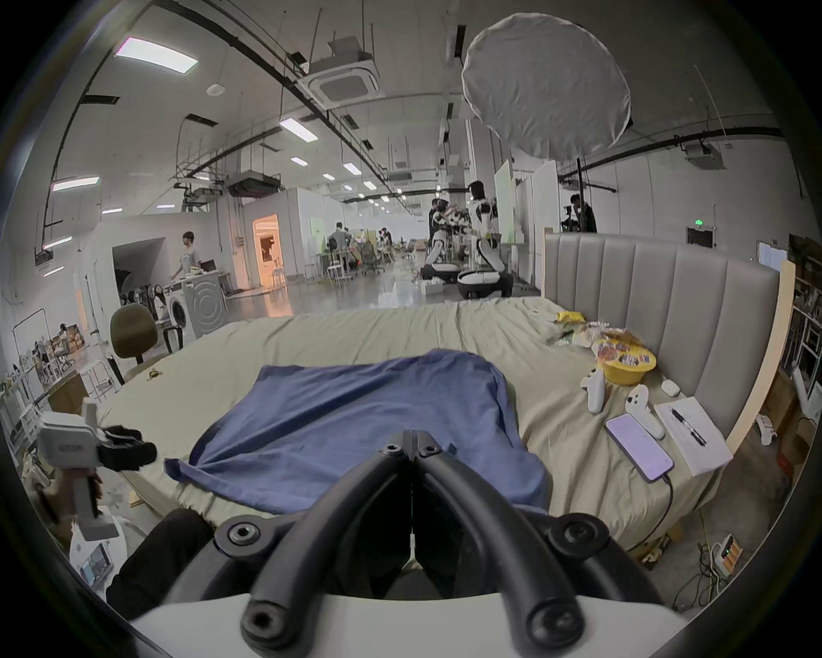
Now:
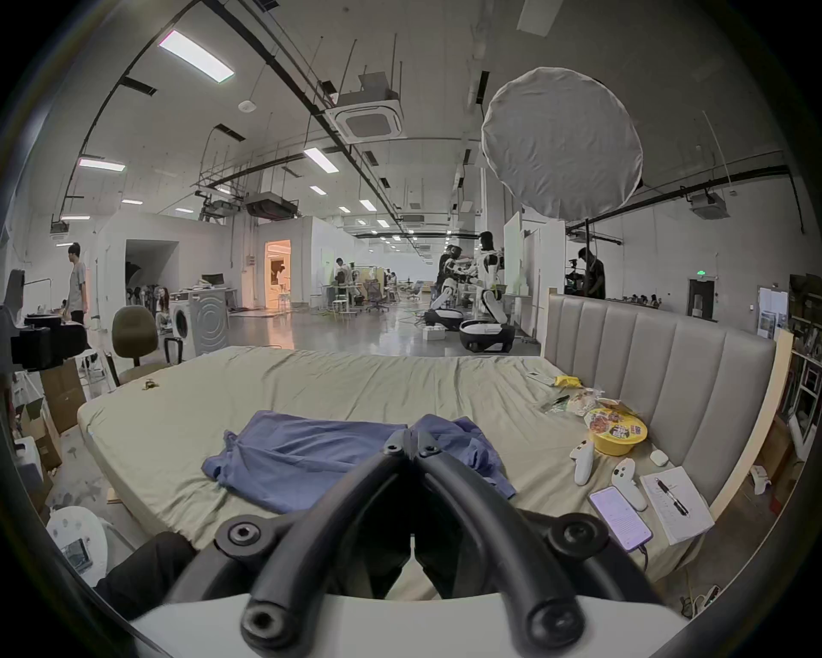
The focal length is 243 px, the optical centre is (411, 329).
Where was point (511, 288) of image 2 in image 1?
[507, 237]
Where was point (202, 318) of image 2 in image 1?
[198, 304]
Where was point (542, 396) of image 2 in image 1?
[546, 331]
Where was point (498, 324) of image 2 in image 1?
[496, 272]
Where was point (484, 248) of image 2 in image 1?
[476, 198]
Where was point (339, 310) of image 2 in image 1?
[334, 276]
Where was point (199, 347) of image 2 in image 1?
[199, 331]
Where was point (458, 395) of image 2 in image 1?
[461, 335]
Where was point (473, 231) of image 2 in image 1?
[463, 185]
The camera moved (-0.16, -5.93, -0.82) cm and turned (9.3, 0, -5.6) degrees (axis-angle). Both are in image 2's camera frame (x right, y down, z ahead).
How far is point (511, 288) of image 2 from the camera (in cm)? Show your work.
Match in image 1: (507, 237)
Lens distortion: too large to triangulate
Depth by eye ~ 377.1 cm
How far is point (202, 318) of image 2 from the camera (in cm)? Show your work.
Match in image 1: (198, 304)
Lens distortion: too large to triangulate
Depth by eye ~ 208.8 cm
